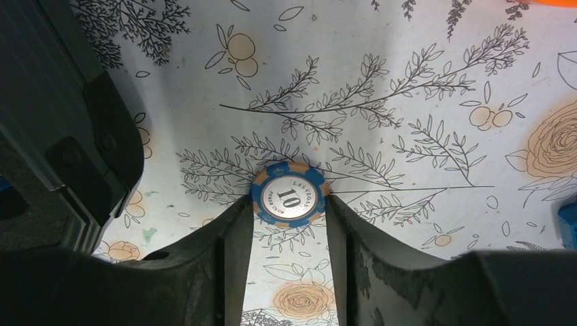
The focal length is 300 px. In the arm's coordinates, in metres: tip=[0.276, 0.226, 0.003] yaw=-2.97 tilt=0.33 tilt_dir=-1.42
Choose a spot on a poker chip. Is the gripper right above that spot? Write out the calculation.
Poker chip: at (289, 189)
Where the gripper would land: (289, 202)
Error right in the image ~ 0.000 m
Error up in the image ~ 0.009 m
Image right, in the arm's axes = (cos(yaw), sin(yaw)) = (cos(-2.97), sin(-2.97)) = (-0.985, -0.171)
Image up, in the arm's axes = (-sin(yaw), cos(yaw)) = (0.171, -0.985)
Move = error right * image right + error up * image up = 0.000 * (-0.985, -0.171) + 0.009 * (0.171, -0.985) = (0.002, -0.009) m
Goal = tip + move = (0.276, 0.226) + (0.002, -0.009) = (0.278, 0.217) m
Length of the move = sqrt(0.002**2 + (-0.009)**2) = 0.009 m
Lined up (within 0.02 m)? 0.009 < 0.02, so yes
